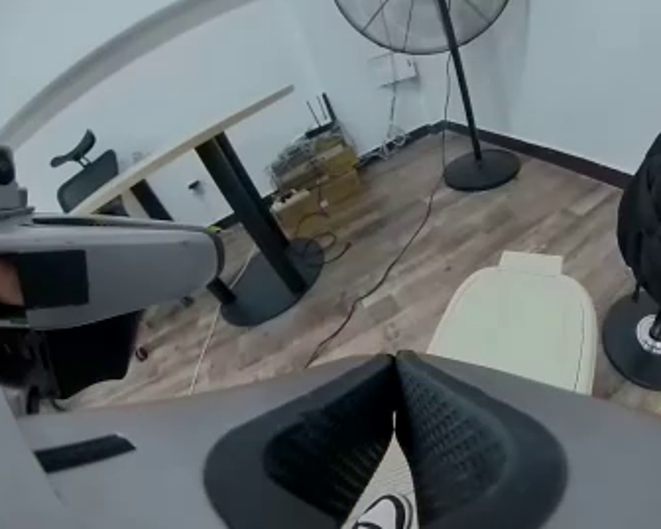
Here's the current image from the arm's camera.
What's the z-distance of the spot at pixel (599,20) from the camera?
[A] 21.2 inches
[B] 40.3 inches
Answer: [A] 21.2 inches
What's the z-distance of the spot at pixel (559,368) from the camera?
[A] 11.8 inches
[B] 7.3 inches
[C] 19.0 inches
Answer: [A] 11.8 inches
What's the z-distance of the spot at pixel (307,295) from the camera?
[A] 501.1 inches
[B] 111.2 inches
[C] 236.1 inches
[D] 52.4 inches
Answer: [D] 52.4 inches
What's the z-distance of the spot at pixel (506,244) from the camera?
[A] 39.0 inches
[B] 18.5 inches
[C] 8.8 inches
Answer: [A] 39.0 inches
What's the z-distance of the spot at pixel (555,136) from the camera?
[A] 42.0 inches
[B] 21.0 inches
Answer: [A] 42.0 inches
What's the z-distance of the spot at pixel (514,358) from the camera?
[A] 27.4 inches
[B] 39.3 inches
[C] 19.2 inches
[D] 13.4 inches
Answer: [D] 13.4 inches
